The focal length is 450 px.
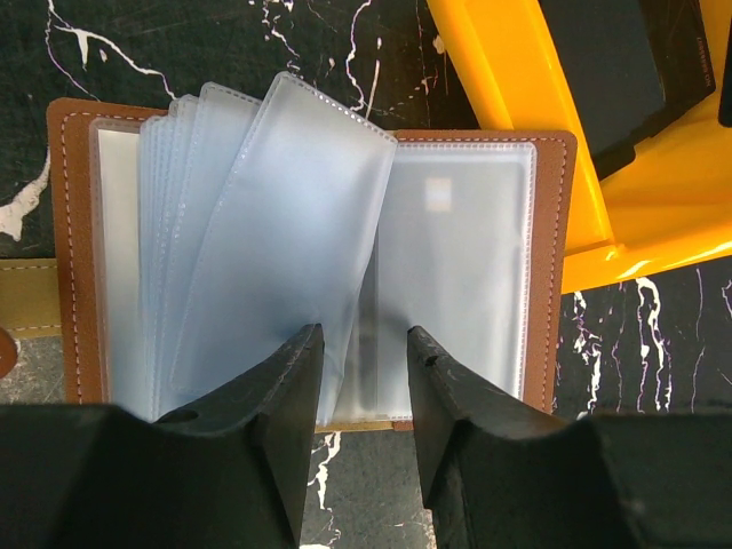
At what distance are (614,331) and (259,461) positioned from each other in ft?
0.714

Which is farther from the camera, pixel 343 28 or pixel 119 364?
pixel 343 28

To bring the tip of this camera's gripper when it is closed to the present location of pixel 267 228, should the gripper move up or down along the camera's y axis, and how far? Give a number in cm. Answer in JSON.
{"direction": "up", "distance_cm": 3.4}

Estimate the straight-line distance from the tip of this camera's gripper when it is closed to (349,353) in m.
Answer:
0.008

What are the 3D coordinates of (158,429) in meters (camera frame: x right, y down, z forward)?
(-0.019, 0.014, 0.040)

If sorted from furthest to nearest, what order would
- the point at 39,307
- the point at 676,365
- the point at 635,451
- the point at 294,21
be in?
the point at 676,365 → the point at 294,21 → the point at 39,307 → the point at 635,451

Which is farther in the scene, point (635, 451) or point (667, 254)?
point (667, 254)

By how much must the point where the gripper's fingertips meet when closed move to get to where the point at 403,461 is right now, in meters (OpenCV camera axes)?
(0.016, 0.054, 0.030)

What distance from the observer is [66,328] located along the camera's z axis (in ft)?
0.390

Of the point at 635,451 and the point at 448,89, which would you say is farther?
the point at 448,89

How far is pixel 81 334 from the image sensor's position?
0.120m

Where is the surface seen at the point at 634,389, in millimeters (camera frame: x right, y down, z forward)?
(146, 61, 243)

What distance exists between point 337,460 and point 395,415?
0.030 metres

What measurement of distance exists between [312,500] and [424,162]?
0.128 metres

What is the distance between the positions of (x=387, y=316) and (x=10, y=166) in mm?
114

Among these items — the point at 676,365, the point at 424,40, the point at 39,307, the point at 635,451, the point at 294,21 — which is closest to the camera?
the point at 635,451

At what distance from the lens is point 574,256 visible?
15.7cm

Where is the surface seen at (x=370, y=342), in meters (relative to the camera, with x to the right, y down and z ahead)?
(0.001, 0.022, 0.152)

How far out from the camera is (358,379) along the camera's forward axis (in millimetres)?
153

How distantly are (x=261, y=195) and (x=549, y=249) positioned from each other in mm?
95

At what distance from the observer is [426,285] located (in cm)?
15.0

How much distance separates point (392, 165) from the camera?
0.471 ft

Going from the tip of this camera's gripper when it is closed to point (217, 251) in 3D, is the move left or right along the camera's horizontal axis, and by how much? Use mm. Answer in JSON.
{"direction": "left", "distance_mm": 40}

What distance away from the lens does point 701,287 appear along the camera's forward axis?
263 mm

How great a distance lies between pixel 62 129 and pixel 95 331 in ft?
0.173

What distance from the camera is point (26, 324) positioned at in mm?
117

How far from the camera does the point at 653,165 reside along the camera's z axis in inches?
7.70
